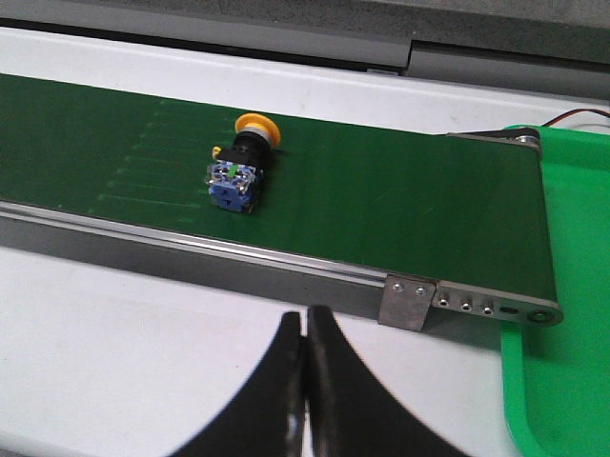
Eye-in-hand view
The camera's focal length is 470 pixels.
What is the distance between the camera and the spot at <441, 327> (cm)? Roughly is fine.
36 cm or so.

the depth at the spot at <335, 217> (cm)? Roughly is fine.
I'd say 35 cm.

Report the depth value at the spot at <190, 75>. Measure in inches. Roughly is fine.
Close to 23 in.

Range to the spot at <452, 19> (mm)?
I'd estimate 492 mm.

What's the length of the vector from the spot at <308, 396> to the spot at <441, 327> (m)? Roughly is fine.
It comes to 0.30 m.

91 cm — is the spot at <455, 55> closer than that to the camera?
Yes.

